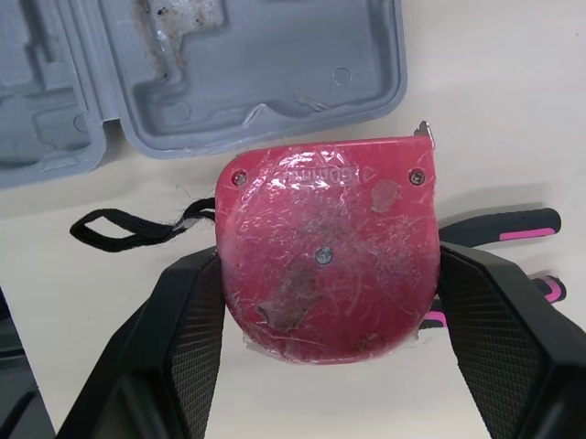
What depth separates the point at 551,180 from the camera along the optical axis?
17.6 centimetres

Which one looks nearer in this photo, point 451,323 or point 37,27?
point 451,323

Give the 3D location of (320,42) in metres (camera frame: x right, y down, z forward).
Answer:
(0.010, -0.076, 0.154)

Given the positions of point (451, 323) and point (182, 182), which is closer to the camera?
point (451, 323)

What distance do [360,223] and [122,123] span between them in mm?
114

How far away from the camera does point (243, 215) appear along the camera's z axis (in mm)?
91

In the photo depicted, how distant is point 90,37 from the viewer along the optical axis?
143mm

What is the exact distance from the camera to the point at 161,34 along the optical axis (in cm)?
15.1

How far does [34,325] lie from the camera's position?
188mm

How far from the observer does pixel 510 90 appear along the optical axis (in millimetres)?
167

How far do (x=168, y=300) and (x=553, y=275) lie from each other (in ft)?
0.63

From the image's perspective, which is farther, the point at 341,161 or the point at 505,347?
the point at 341,161

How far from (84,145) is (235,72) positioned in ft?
0.24

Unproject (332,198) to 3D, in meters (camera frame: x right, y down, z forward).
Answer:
(0.009, -0.005, 0.090)

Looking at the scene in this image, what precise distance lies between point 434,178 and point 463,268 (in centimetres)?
2.3

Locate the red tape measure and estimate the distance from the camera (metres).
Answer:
(324,266), 0.090 metres

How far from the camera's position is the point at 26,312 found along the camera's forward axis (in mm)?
186

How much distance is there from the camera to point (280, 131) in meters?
0.15
